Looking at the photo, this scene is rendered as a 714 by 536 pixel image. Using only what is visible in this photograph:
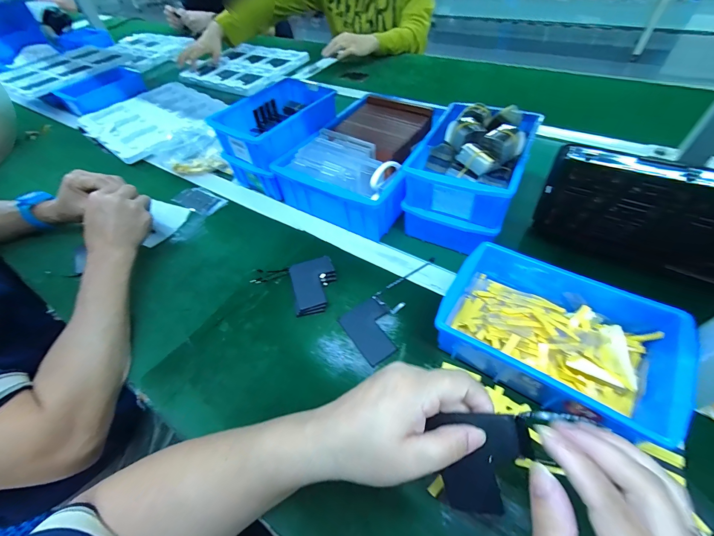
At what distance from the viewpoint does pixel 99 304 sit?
36.2cm

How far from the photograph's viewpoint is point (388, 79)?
0.906m

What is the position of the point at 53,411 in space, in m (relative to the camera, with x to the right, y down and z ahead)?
(-0.290, 0.137, 0.294)

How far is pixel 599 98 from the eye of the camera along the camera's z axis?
2.312ft

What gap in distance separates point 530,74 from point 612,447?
0.893 meters

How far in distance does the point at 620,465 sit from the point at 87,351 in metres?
0.466

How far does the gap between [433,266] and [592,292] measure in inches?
7.13

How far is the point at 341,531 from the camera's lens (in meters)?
0.262

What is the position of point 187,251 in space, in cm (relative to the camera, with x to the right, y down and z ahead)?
(-27.3, -2.7, 49.7)

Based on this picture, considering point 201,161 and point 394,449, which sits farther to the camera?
point 201,161

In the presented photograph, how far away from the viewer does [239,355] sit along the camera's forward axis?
1.213 ft

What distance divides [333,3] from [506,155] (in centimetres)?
112.7

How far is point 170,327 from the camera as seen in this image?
40.3 centimetres

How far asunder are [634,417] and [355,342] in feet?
0.901

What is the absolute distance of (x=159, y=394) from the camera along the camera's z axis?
1.137 feet

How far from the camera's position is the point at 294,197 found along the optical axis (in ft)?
1.712

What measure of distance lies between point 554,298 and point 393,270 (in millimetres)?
196

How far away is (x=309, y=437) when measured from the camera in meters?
0.204

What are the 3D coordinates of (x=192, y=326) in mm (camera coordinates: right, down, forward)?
(-215, 76, 401)

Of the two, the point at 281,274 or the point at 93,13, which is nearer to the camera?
the point at 281,274

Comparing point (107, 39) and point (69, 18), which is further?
point (69, 18)

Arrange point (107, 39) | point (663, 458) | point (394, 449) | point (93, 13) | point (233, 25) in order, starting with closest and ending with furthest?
point (394, 449) → point (663, 458) → point (233, 25) → point (107, 39) → point (93, 13)

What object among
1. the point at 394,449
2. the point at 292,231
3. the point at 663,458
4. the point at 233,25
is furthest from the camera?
the point at 233,25
